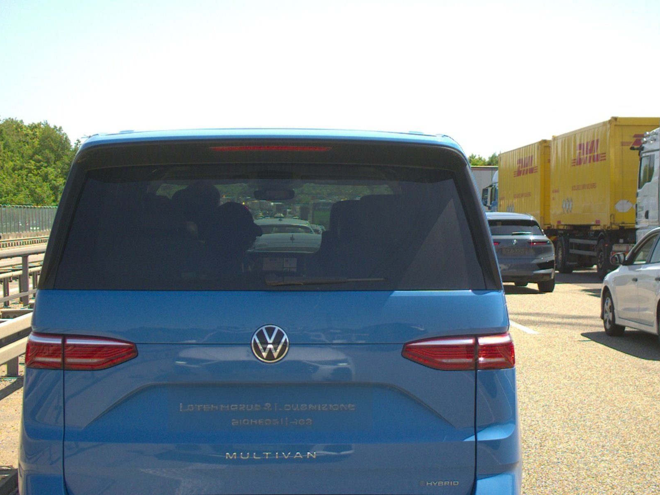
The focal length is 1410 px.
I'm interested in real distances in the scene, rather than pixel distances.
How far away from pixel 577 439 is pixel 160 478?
5698mm

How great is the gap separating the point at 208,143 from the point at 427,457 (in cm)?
133

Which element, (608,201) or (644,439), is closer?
(644,439)

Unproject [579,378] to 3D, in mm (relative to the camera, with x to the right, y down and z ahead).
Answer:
(2427, 1259, 13778)

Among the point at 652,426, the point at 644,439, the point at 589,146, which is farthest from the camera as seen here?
the point at 589,146

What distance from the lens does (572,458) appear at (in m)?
9.16

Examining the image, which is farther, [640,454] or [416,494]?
[640,454]

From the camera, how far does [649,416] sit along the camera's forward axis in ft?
36.4

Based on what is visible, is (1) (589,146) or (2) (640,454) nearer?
(2) (640,454)

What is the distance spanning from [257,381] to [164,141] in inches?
49.6

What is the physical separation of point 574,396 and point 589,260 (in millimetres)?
28728

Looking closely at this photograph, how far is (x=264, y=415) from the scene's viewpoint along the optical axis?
481 cm

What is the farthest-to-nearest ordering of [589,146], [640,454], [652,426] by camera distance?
[589,146]
[652,426]
[640,454]

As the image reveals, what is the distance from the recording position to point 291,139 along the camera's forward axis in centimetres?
540

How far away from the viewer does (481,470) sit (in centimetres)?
488

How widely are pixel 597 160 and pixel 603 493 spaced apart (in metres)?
30.3

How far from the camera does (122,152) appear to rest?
486cm

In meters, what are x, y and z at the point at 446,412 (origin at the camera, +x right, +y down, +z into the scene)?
(0.40, 0.56, 4.86)

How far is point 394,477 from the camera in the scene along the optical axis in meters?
4.80

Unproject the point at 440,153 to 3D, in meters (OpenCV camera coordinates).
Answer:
(0.38, -0.32, 4.85)

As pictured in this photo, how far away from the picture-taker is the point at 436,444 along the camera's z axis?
4863 mm

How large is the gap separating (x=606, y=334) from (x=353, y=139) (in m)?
14.0

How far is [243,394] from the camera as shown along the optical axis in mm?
4811
